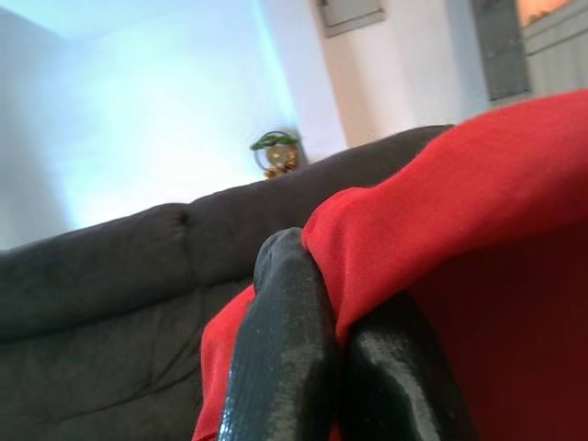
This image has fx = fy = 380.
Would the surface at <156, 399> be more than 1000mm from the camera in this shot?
no
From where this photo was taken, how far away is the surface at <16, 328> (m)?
approx. 0.863m
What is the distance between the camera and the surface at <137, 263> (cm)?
approx. 83.7cm
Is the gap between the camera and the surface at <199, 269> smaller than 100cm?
yes
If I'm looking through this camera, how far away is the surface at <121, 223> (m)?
approx. 0.856m
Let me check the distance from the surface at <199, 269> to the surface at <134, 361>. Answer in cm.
approx. 25.2cm
